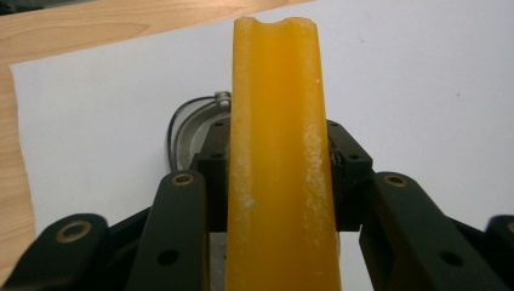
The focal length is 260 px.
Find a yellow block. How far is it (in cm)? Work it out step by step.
Location: (283, 240)
Edges: (230, 154), (327, 154)
Apparent size = 327 - 230 = 97 px
Real size ≈ 3.0 cm
Depth = focal length · real size / apparent size = 260 · 3.0 / 97 = 8.0 cm
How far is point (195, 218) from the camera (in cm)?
6.2
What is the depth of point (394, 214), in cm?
6.3
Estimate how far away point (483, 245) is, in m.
0.063
